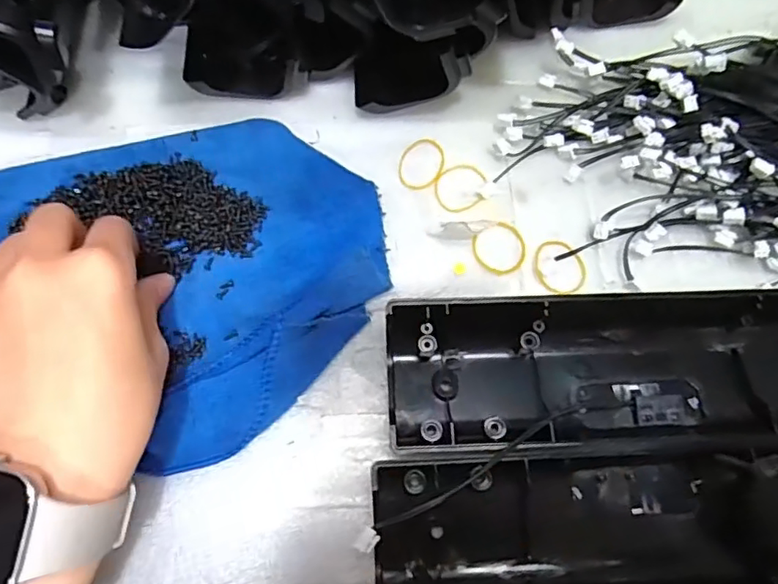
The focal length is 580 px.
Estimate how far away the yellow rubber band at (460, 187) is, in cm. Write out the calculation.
Edge pixels: (433, 184), (485, 184)
Real size: about 2.9 cm
Size in pixels = 485 - 433 = 52 px
Depth = focal length * real size / size in pixels = 580 * 2.9 / 52 = 32.3 cm
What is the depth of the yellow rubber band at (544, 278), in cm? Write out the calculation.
Edge pixels: (531, 269), (586, 269)
Real size: about 3.0 cm
Size in pixels = 586 - 531 = 55 px
Depth = focal length * real size / size in pixels = 580 * 3.0 / 55 = 31.6 cm
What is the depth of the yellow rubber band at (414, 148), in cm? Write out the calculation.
Edge pixels: (421, 138), (421, 190)
Real size: about 3.0 cm
Size in pixels = 190 - 138 = 52 px
Depth = focal length * real size / size in pixels = 580 * 3.0 / 52 = 33.5 cm
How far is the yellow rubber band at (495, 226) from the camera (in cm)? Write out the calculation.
Edge pixels: (471, 248), (526, 248)
Real size: about 3.0 cm
Size in pixels = 526 - 471 = 55 px
Depth = focal length * real size / size in pixels = 580 * 3.0 / 55 = 31.6 cm
